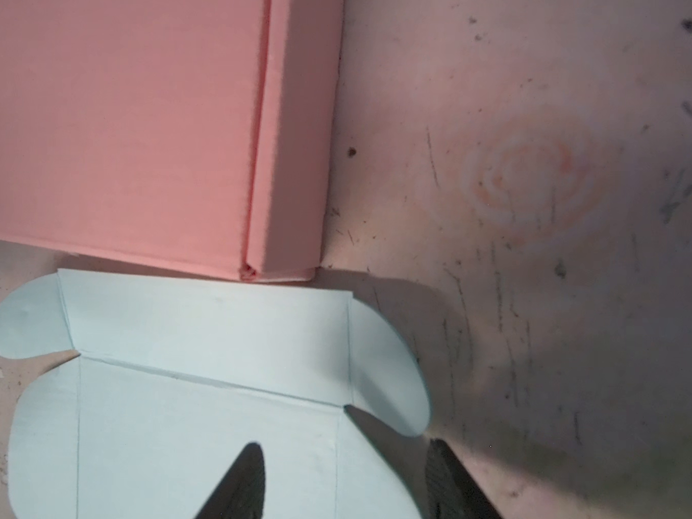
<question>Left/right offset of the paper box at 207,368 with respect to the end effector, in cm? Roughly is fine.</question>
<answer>5cm left, more or less.</answer>
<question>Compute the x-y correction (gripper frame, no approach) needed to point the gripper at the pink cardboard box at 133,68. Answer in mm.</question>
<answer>It's 59mm left and 90mm up.</answer>
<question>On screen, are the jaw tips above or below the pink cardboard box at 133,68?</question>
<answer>In the photo, the jaw tips are below the pink cardboard box at 133,68.</answer>
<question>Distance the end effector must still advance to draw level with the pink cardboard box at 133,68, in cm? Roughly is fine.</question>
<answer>Roughly 5cm ahead of the tips.</answer>
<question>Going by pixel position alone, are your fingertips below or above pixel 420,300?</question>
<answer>In the frame, the fingertips are below pixel 420,300.</answer>
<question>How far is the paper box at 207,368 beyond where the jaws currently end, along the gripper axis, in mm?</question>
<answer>50mm ahead.</answer>
